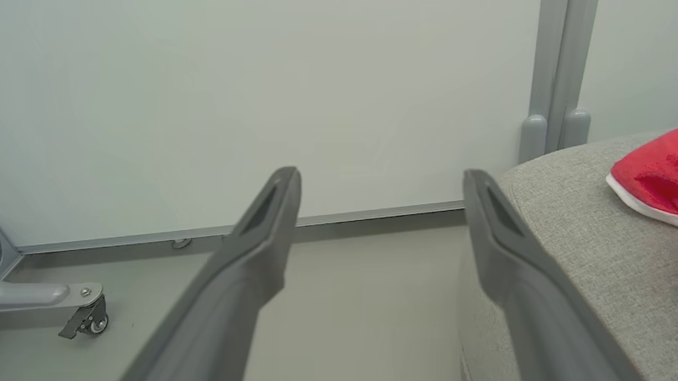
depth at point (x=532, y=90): 58.6 cm
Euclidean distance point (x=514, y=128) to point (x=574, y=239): 38.3 cm
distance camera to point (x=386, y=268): 72.2 cm
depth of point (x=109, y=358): 67.3 cm
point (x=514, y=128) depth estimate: 62.5 cm
